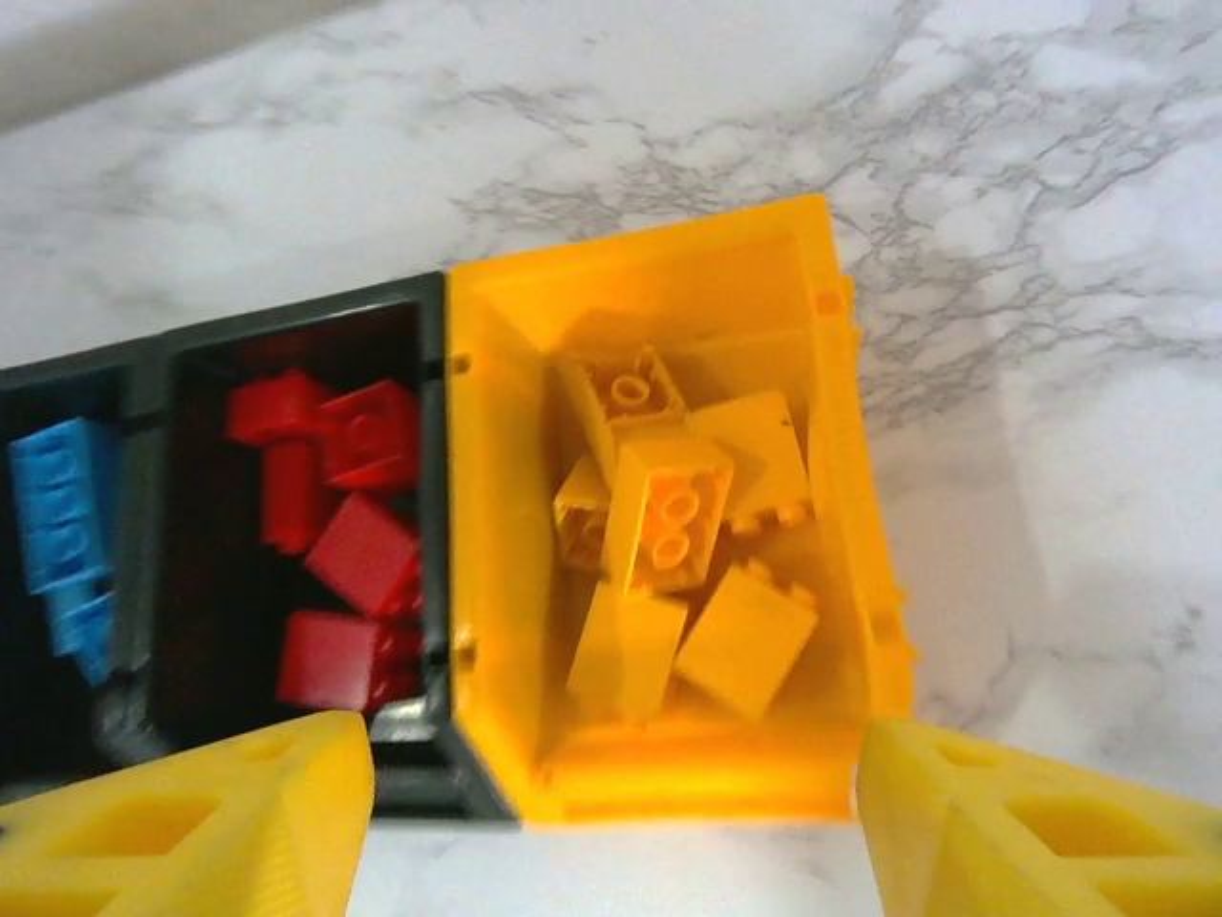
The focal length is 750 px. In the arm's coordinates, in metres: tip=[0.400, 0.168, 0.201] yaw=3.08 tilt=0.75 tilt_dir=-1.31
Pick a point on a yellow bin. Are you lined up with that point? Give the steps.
Yellow bin: pixel (688, 780)
Where the gripper would land, going straight down: (756, 707)
Gap right in the image ≈ -0.020 m
Gap up in the image ≈ -0.021 m
Image right, in the arm's axes = (cos(yaw), sin(yaw)) = (cos(3.08), sin(3.08)) = (-0.998, 0.062)
Image up, in the arm's axes = (-sin(yaw), cos(yaw)) = (-0.062, -0.998)
Move = gap right × image right + gap up × image up = -0.020 × (-0.998, 0.062) + (-0.021) × (-0.062, -0.998) = (0.021, 0.020) m
New position = tip + move = (0.400, 0.168) + (0.021, 0.020) = (0.421, 0.188) m
Distance to move = √(0.021² + 0.020²) = 0.029 m
Lined up (within 0.02 m)? 0.029 ≥ 0.02, so no
